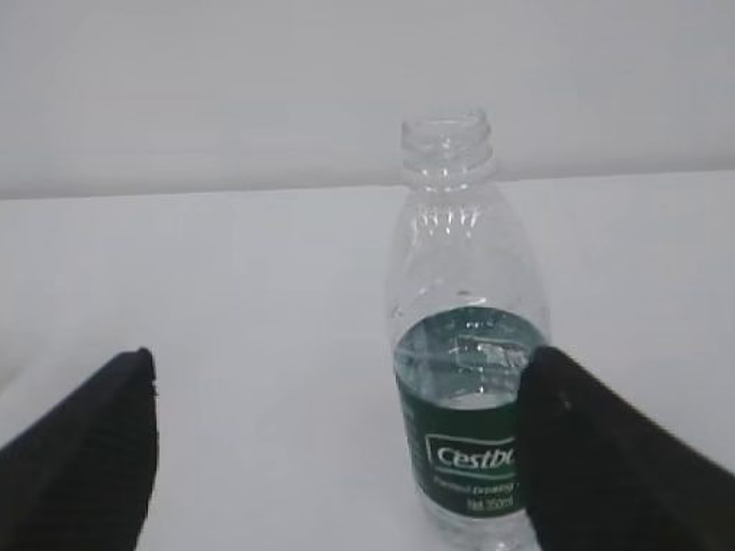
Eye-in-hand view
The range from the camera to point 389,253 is 505 millimetres.
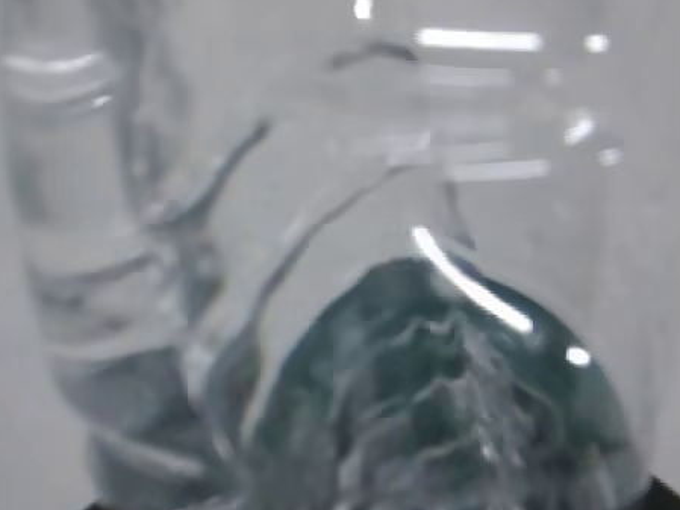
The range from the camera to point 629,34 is 359 millimetres.
